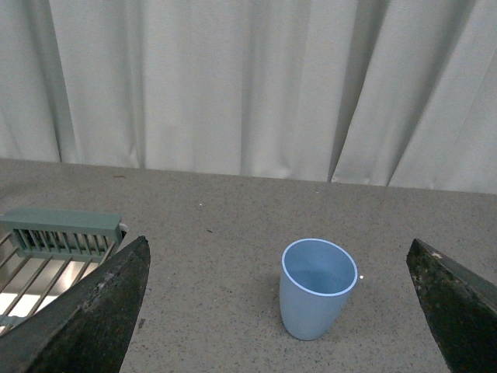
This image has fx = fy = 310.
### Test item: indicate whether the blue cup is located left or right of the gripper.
right

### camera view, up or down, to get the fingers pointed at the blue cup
down

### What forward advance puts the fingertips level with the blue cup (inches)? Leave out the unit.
7.5

